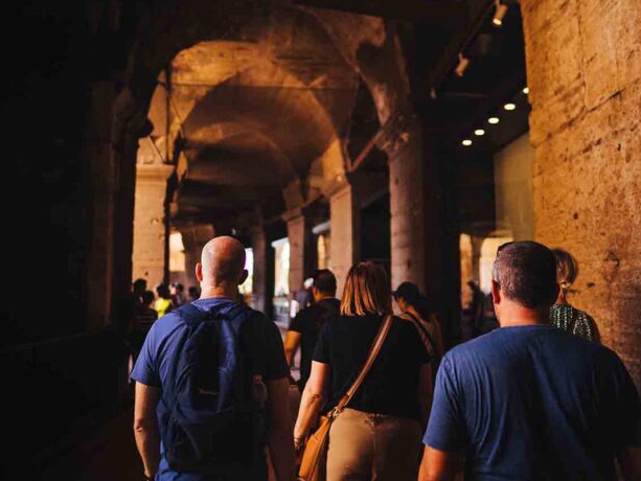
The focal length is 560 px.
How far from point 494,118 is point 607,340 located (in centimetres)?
652

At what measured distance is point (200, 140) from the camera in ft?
52.5

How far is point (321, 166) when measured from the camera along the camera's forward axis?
15.3m

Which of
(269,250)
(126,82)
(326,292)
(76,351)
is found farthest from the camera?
(269,250)

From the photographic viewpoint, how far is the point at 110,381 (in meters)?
6.00

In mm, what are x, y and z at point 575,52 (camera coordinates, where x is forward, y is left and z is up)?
(2971, -1359, 1000)

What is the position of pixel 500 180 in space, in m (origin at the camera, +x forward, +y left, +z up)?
(10.43, -3.36, 1.12)

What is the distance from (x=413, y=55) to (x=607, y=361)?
7.62 m

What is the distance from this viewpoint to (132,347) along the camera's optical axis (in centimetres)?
629

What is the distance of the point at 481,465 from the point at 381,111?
887 cm

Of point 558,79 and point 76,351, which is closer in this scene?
point 558,79

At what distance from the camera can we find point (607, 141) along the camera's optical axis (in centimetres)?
267

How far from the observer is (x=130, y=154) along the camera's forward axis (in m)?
7.25

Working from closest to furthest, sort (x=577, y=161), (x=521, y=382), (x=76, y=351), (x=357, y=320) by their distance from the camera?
(x=521, y=382)
(x=357, y=320)
(x=577, y=161)
(x=76, y=351)

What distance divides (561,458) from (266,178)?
18.8m

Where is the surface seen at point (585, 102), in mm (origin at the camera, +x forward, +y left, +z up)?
(2873, -1363, 708)

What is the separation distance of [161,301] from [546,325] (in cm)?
739

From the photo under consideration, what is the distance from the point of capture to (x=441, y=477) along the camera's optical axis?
1.37 m

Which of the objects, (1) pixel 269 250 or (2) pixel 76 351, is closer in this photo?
(2) pixel 76 351

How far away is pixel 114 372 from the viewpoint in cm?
616

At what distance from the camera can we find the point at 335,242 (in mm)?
13841

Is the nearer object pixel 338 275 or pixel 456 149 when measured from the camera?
pixel 456 149

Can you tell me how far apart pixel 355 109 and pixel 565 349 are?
38.5ft
